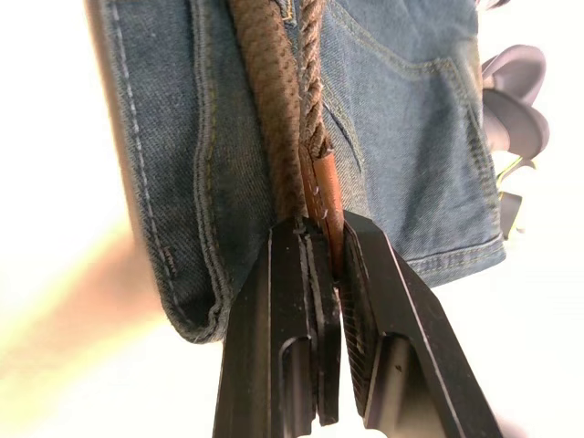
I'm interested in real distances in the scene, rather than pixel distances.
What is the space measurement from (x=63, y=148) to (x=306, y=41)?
66 mm

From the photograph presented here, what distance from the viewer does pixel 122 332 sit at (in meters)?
0.101

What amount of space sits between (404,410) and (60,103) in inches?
4.09

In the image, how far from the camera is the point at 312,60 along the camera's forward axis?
7.9cm

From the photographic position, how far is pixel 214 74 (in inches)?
4.42

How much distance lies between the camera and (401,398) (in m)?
0.061

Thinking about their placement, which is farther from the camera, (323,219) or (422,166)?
(422,166)

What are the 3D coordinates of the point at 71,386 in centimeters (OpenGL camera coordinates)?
(-5.7, -4.4, -9.2)

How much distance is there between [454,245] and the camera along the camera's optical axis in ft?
0.878

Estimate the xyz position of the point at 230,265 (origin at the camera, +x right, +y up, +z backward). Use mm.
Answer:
(-18, -15, -107)

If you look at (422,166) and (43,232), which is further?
(422,166)

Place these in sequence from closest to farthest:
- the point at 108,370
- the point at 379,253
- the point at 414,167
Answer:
the point at 379,253, the point at 108,370, the point at 414,167

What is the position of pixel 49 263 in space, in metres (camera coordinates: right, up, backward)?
(-0.060, -0.012, -0.089)

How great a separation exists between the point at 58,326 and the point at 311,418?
6.8 centimetres

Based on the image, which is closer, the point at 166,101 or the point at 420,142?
the point at 166,101

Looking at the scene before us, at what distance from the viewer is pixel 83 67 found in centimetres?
9.5

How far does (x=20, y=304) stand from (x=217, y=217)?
52 millimetres

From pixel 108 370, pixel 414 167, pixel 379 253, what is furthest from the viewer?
pixel 414 167

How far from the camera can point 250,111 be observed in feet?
0.376

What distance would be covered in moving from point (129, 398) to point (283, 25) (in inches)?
4.73

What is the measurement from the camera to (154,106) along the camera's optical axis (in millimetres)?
104

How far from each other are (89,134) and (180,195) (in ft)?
0.093

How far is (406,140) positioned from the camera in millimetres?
265
